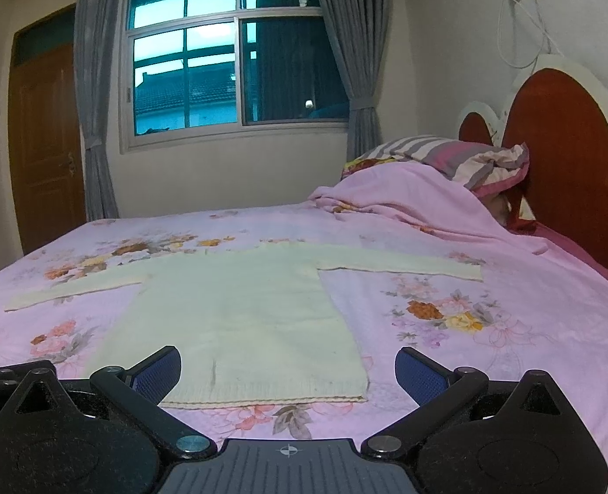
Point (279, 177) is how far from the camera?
6.9 feet

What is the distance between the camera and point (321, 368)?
1.2 feet

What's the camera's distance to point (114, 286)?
2.0 feet

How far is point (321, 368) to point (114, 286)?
1.6 feet

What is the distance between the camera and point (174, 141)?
6.6 feet

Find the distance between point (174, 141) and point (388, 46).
5.2 feet

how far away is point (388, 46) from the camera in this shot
6.2 feet

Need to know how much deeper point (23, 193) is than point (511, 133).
3.1 feet

